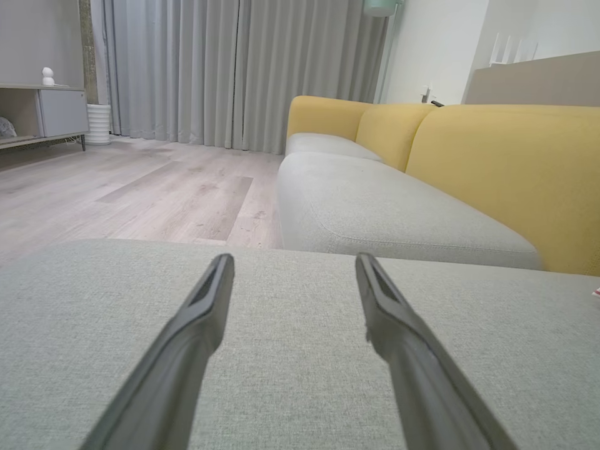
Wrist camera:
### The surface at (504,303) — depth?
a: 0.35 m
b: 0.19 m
a

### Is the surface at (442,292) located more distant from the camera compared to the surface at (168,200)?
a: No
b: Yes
a

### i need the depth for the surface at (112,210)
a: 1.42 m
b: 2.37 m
a

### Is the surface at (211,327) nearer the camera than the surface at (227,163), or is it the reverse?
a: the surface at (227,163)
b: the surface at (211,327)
b

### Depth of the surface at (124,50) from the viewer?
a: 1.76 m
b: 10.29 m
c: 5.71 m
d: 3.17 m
d

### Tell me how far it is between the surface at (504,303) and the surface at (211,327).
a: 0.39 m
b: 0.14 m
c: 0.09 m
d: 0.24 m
a

